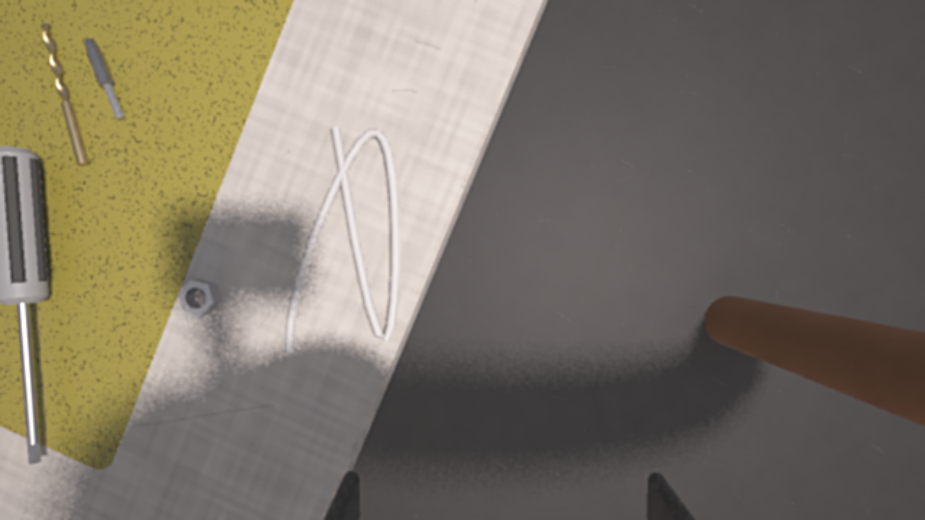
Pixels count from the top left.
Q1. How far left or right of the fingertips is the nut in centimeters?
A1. 14.8cm left

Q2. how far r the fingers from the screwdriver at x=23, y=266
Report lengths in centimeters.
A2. 25.3cm

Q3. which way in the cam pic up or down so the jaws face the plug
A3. up

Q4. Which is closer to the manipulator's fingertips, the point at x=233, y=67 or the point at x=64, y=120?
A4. the point at x=233, y=67

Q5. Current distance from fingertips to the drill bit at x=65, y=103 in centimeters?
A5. 28.0cm

